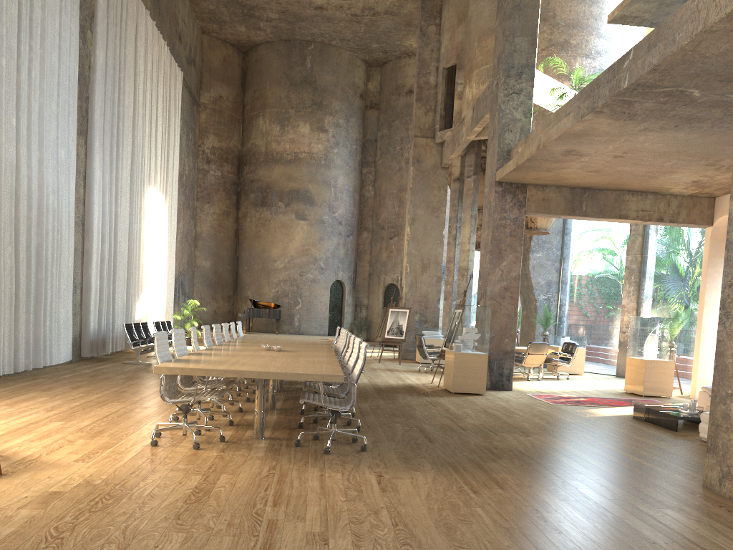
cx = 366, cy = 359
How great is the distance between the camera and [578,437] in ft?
24.1

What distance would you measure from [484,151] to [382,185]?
7529 millimetres

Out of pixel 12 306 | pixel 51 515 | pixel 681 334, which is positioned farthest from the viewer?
pixel 681 334

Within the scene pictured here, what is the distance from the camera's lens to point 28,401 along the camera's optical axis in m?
7.70

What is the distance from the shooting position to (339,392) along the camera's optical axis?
680cm

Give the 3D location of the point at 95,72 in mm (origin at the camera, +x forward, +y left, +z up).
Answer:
(12744, 5489, 5820)

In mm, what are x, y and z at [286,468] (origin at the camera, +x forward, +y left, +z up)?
(5154, 654, -884)

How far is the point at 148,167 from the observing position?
16.7 m

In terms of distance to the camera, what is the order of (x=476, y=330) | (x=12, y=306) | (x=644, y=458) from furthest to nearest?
(x=476, y=330) → (x=12, y=306) → (x=644, y=458)

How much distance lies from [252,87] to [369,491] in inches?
942

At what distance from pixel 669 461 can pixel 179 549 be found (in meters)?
4.96

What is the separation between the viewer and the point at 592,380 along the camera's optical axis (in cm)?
1518

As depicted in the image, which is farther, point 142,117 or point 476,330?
point 476,330

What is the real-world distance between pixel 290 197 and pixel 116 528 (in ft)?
72.6

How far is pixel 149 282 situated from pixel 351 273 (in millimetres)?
10269

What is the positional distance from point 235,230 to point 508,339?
671 inches

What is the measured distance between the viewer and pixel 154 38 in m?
16.8

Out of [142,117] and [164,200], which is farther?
[164,200]

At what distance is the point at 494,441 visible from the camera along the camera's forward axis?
6786mm

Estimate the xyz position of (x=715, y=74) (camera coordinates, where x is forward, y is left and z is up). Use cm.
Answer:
(625, -347, 283)

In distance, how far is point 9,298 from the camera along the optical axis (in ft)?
31.4

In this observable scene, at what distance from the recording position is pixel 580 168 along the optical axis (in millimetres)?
10261

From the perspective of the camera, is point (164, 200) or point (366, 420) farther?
point (164, 200)
